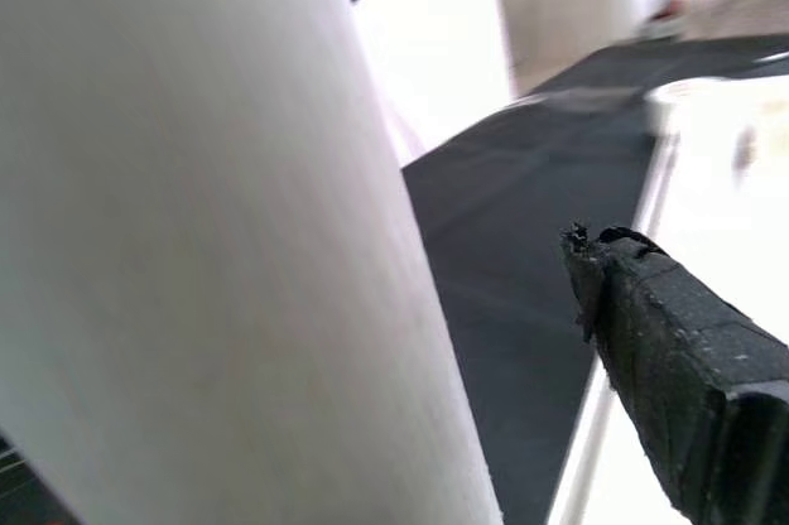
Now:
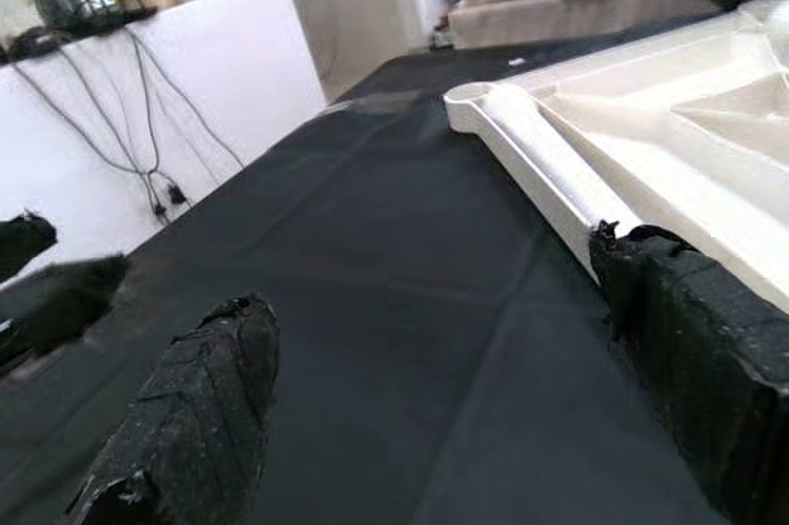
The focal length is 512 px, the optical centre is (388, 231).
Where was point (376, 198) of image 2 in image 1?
[566, 212]
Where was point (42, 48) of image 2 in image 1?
hidden
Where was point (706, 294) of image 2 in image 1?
on the gripper
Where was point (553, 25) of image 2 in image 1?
out of view
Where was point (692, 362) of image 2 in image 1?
on the gripper
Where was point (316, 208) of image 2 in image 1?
[492, 215]
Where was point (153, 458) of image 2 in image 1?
on the gripper
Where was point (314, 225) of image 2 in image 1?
[488, 234]
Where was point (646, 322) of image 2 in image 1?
on the gripper
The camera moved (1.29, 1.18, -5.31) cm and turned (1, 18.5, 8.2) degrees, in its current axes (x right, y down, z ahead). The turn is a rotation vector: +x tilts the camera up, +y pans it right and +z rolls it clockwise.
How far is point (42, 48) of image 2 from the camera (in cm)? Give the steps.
Match in image 1: hidden, so can't triangulate
Depth by eye ~ 102.0 cm
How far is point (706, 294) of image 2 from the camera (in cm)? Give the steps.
Match in image 1: it moves with the camera, so can't triangulate
Depth by eye ~ 7.3 cm
